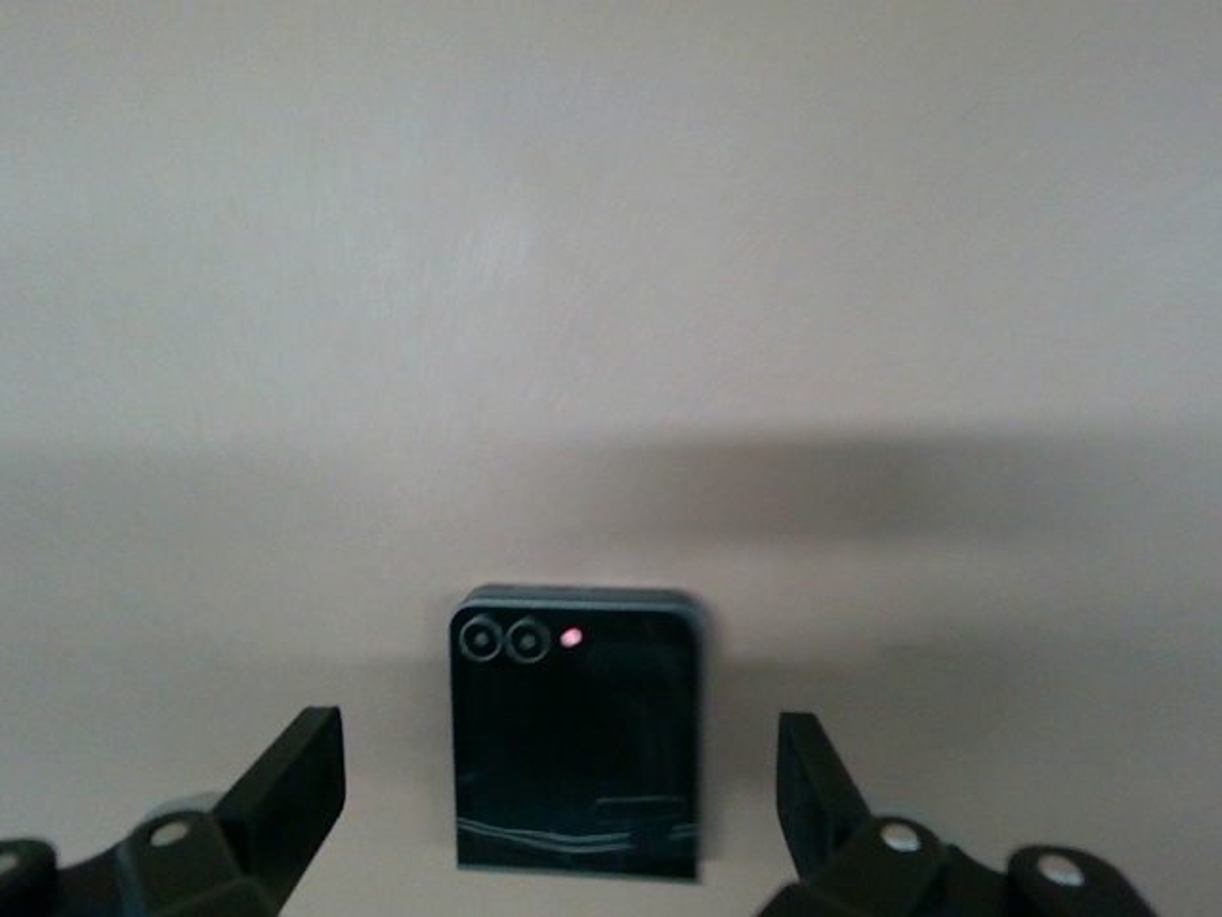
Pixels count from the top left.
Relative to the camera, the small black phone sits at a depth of 20.9 centimetres.
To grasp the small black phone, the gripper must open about 7.1 centimetres.
